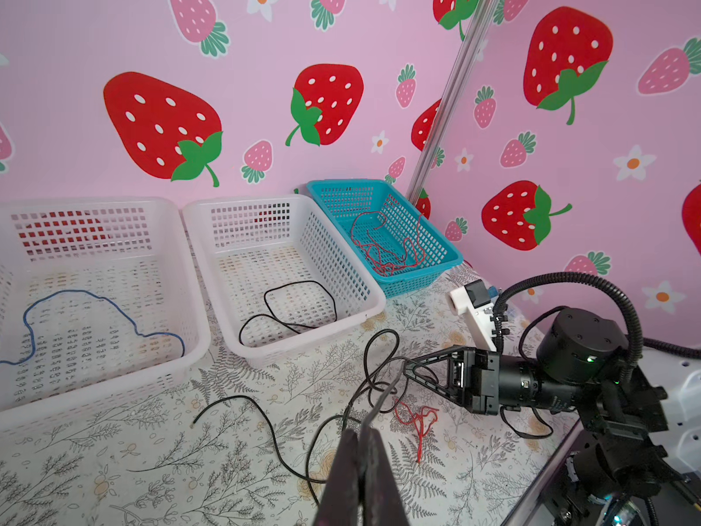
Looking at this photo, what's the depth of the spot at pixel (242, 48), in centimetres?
55.3 centimetres

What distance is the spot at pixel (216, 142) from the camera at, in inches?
24.4 inches

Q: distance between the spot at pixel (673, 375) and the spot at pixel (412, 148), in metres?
0.793 metres

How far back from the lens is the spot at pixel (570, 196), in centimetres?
66.7 centimetres

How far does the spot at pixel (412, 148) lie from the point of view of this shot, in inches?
36.7 inches

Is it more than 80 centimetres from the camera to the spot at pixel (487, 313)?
Nope

